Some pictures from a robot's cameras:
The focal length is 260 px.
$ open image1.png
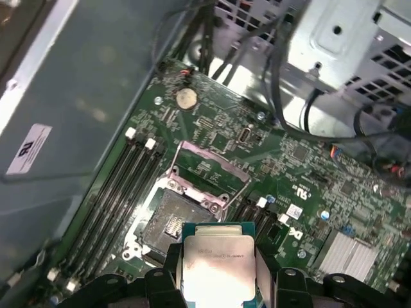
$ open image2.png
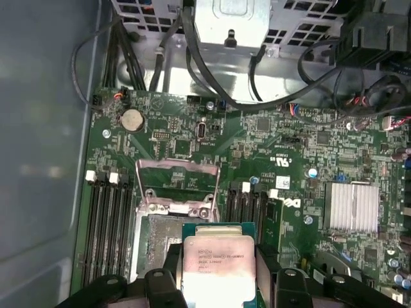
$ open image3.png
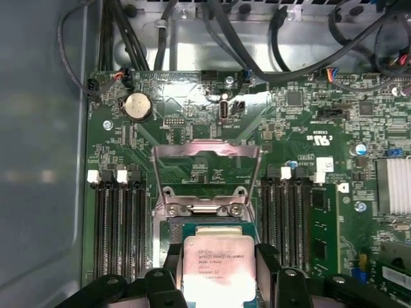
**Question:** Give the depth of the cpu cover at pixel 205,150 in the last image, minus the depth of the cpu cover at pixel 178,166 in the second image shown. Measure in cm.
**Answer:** -4.5 centimetres

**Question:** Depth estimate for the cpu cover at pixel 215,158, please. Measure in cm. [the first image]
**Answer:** 24.7 centimetres

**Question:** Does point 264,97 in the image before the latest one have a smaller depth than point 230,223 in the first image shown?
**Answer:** No

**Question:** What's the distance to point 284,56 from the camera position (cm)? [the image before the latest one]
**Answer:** 26.3 centimetres

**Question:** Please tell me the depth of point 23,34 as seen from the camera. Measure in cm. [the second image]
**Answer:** 14.4 centimetres

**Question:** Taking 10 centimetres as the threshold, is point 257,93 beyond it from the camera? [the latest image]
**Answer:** Yes

